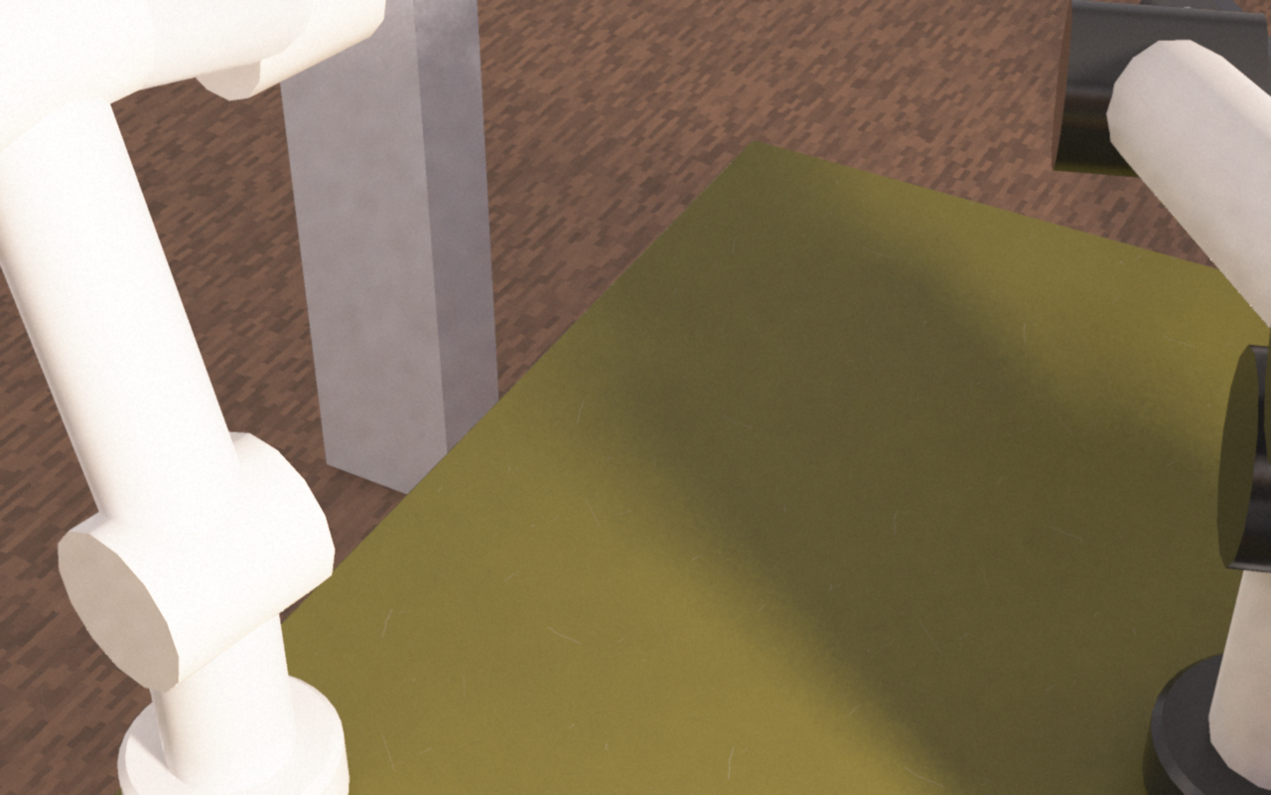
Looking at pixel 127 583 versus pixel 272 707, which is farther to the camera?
pixel 272 707

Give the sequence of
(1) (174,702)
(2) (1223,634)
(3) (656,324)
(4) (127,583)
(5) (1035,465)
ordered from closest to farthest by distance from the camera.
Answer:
(4) (127,583)
(1) (174,702)
(2) (1223,634)
(5) (1035,465)
(3) (656,324)

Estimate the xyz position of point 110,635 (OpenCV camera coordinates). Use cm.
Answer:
(-21.0, 9.5, 83.7)

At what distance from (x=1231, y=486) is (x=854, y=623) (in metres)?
0.242

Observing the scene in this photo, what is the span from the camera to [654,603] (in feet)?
3.382

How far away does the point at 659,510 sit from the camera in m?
1.086

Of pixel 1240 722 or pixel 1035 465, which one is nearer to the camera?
pixel 1240 722

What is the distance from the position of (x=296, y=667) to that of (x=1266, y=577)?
44.8 cm

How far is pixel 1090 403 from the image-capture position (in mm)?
1155

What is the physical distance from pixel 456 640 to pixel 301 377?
1440mm

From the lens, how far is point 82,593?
836 millimetres

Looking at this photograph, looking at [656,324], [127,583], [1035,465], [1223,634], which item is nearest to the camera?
[127,583]

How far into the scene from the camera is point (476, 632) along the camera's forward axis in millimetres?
1015

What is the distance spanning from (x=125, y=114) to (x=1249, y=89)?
2185 mm

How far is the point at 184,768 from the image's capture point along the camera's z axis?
886 millimetres

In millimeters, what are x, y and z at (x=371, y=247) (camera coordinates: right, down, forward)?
(-260, -147, 2055)

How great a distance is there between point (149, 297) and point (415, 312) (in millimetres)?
1300

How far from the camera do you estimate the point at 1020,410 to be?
115.0 cm

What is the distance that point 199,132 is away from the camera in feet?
9.327

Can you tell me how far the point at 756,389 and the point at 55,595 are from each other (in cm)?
118.1

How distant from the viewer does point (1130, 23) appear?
104.1 centimetres

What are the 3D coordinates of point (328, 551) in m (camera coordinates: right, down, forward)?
(-0.125, 0.062, 0.848)
